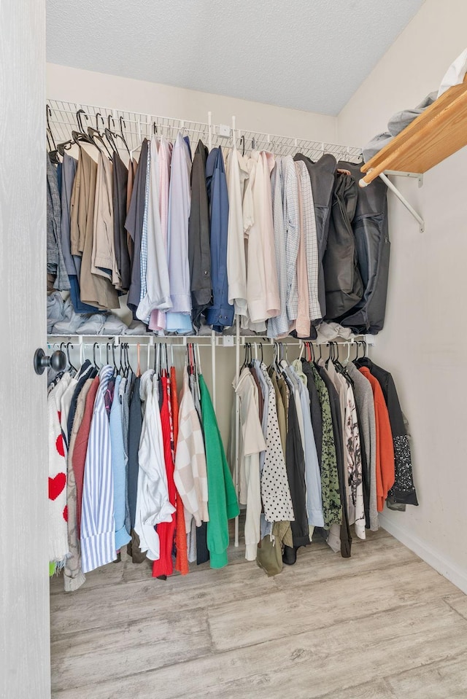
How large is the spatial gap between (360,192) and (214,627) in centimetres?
210

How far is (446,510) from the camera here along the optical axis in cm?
160

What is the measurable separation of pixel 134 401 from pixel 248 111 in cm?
204

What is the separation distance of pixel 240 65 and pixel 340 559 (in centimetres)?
275

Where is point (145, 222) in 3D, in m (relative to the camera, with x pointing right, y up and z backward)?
(-0.38, 0.55, -1.51)

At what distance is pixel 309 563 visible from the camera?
168cm

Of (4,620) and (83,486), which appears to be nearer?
(4,620)

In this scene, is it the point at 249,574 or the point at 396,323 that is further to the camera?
the point at 396,323

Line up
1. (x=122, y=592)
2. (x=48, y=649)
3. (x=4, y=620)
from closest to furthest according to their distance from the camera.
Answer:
(x=4, y=620) < (x=48, y=649) < (x=122, y=592)

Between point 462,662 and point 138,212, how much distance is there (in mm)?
2048

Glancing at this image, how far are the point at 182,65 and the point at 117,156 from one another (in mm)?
894

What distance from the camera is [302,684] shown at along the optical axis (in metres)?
1.09

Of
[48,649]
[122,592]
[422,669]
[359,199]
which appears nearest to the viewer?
[48,649]

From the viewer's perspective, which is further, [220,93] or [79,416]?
[220,93]

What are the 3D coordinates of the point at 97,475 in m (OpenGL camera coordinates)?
(-0.55, -0.51, -1.41)

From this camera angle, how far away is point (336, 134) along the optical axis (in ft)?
8.13

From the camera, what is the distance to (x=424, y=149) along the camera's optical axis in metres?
1.45

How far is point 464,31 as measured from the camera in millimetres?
1481

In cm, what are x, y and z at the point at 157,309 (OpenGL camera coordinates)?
(-33, 17, -151)

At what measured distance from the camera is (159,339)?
2.11 meters

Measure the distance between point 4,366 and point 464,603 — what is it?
6.14ft

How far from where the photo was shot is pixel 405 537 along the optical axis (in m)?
1.83

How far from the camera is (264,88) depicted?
2211 mm
